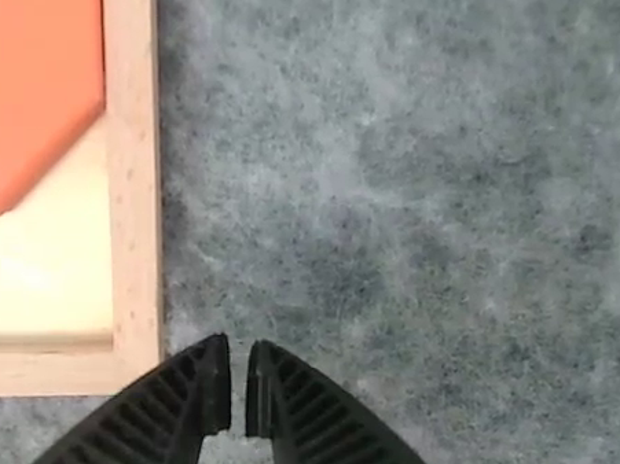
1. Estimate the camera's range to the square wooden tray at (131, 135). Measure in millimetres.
~129 millimetres
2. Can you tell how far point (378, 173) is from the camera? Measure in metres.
~0.144 metres
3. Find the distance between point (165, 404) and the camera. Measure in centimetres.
~10.7 centimetres
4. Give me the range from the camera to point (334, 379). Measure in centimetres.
~14.5 centimetres
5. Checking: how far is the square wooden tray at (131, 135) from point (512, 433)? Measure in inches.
~4.4 inches
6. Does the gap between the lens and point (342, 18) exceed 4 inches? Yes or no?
Yes
